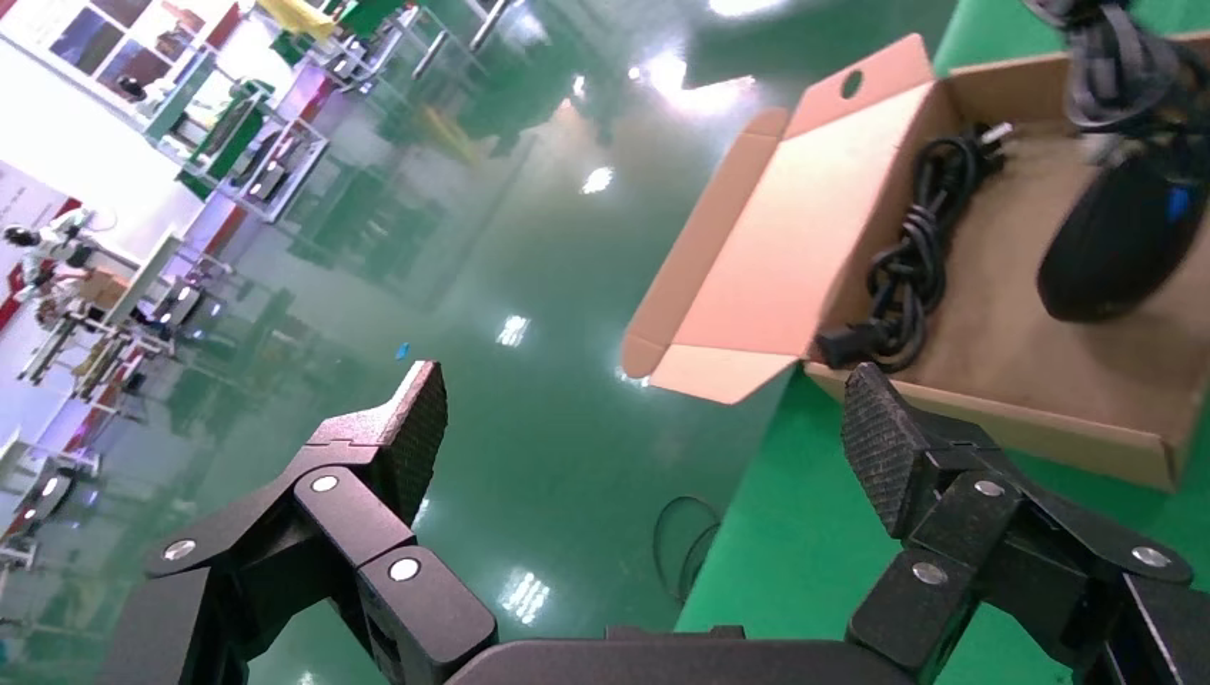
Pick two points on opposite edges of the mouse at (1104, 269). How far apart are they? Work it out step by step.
True size ≈ 8.1 cm
Edges: (1070, 321), (1166, 176)
Apparent size = sqrt((1166 - 1070)^2 + (321 - 176)^2) = 174 px
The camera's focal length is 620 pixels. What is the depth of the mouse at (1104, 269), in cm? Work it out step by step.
Distance = focal length * true size / apparent size = 620 * 8.1 / 174 = 28.9 cm
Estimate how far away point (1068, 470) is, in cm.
31.1
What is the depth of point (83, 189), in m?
5.10
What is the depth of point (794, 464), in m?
0.41
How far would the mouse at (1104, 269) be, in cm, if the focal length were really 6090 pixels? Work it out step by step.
Distance = focal length * true size / apparent size = 6090 * 8.1 / 174 = 283.5 cm
